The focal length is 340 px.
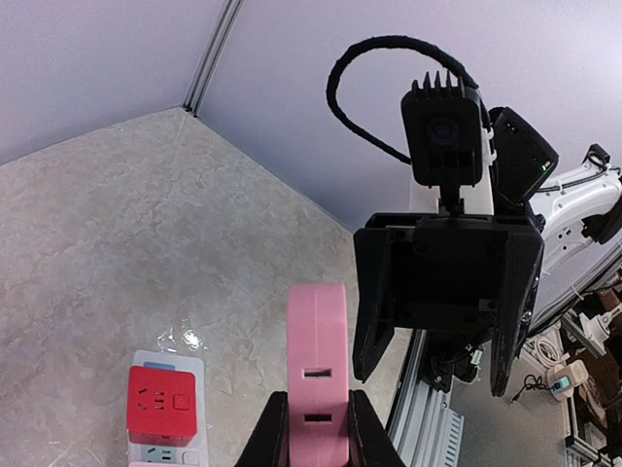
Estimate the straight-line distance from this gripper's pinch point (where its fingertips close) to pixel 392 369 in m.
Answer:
0.46

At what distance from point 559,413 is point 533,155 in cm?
80.0

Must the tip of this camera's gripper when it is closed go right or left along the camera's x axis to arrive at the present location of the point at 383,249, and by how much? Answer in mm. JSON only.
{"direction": "right", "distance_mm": 35}

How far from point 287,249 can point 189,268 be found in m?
0.18

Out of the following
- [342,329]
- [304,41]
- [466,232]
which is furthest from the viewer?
[304,41]

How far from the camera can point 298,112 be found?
0.73 meters

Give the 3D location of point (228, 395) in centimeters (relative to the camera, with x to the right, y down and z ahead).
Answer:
(-9.6, 18.7, 36.1)

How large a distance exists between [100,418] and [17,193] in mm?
351

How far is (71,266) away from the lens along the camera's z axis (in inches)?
14.27

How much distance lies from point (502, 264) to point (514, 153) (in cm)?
11.6

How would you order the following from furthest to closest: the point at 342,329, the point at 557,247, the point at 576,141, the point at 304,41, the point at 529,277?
the point at 304,41
the point at 576,141
the point at 557,247
the point at 529,277
the point at 342,329

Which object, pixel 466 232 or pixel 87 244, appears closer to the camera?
pixel 466 232

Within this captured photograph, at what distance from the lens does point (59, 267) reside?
1.156ft

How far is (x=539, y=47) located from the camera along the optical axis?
1.563 ft

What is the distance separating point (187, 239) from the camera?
1.618 ft

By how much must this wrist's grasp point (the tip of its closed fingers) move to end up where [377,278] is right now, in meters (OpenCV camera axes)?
(0.029, -0.030, 0.064)

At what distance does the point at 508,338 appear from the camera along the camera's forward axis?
0.12 metres

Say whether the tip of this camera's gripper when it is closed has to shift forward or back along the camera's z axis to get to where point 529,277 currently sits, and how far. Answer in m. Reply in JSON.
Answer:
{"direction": "forward", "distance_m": 0.034}

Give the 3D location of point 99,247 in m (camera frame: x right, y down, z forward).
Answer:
(-0.287, 0.018, 0.404)

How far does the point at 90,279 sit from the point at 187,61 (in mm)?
556

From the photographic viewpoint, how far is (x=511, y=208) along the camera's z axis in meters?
0.23

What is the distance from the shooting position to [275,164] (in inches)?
31.86

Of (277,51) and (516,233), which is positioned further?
(277,51)

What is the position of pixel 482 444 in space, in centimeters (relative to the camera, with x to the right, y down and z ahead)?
(29.5, 36.2, 46.6)

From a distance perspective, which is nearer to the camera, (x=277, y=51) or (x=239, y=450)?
(x=239, y=450)

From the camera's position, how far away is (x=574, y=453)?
0.54 metres

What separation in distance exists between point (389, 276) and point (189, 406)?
20.2 centimetres
